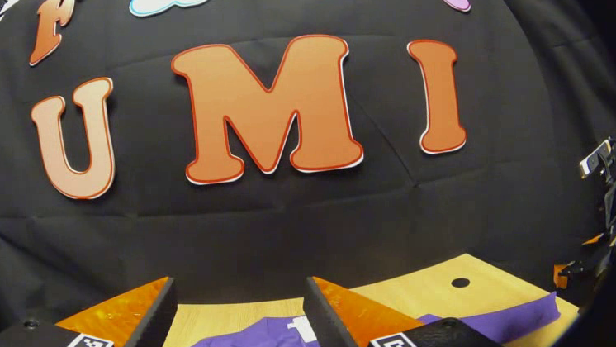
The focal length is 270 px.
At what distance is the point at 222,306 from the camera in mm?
666

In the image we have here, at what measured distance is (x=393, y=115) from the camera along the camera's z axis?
583mm

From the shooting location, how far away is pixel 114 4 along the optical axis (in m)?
0.436

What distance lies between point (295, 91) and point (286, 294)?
23.94 inches

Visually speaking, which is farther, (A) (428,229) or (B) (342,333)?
(A) (428,229)

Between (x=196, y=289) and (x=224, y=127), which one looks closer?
(x=224, y=127)

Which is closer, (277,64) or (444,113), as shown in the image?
(277,64)

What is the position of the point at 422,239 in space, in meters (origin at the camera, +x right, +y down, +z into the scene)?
(0.341, 0.207, 0.696)

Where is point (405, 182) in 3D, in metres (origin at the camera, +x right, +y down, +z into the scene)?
(0.244, 0.024, 0.624)

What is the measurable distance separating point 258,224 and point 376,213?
0.289 m

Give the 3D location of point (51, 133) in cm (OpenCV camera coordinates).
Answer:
(-66.9, -12.5, 45.0)

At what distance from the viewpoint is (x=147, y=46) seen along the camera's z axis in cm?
47.2

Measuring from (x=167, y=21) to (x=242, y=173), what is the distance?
1.513 ft

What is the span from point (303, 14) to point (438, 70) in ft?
1.217

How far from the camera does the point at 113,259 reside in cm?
55.7

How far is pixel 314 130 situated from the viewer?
21.76 inches

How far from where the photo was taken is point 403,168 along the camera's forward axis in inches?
24.18

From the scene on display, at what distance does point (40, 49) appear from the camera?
39.5cm

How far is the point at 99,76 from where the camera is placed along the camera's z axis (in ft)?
1.501

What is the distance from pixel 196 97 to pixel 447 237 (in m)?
0.813

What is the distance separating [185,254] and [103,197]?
0.273 m
